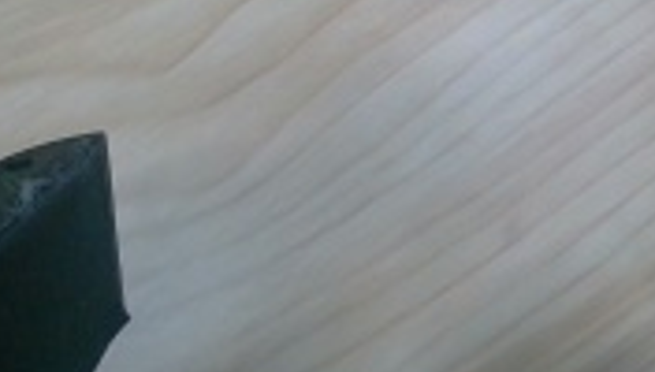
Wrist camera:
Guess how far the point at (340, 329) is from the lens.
Depth: 5.0 in.

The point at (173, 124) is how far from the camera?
Around 5.6 in.

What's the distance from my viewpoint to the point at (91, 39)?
5.9 in from the camera.

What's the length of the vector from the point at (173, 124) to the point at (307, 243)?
1.3 in or so.

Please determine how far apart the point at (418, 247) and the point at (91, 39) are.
2.8 in

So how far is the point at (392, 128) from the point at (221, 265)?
Estimated: 1.5 in.

